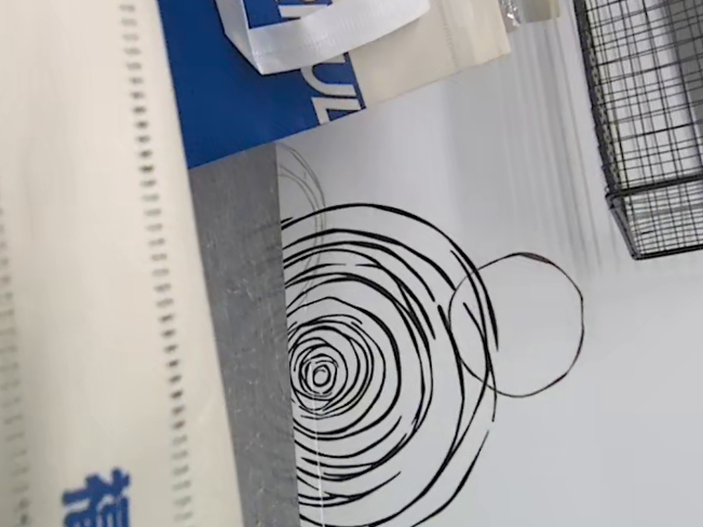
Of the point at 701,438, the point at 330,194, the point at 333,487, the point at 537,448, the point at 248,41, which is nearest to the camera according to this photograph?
the point at 248,41

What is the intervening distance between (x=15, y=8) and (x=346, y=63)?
14.17 inches

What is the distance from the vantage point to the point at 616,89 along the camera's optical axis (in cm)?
68.4

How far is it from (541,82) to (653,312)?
0.743 feet

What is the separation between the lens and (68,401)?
0.085m

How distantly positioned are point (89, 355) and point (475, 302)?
2.124 feet

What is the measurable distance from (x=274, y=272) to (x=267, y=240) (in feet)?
0.103

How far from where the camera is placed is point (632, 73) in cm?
68.2

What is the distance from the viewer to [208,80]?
1.472 feet

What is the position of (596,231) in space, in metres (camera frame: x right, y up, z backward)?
(0.204, 0.027, -0.696)

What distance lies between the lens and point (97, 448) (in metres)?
0.086

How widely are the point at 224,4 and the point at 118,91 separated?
35.2cm

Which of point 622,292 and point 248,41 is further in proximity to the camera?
point 622,292

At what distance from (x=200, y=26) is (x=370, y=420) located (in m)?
0.414

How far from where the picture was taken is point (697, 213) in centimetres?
60.8

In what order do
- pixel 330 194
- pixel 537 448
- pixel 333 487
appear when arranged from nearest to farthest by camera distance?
pixel 537 448 < pixel 333 487 < pixel 330 194

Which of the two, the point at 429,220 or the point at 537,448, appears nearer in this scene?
the point at 537,448

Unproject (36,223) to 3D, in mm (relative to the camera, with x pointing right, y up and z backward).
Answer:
(-39, 5, -84)

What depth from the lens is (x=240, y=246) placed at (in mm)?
669

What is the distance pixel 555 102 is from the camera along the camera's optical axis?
2.420ft

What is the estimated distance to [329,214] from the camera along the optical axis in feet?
2.578

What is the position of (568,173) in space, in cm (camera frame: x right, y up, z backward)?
(18.7, 7.7, -71.7)
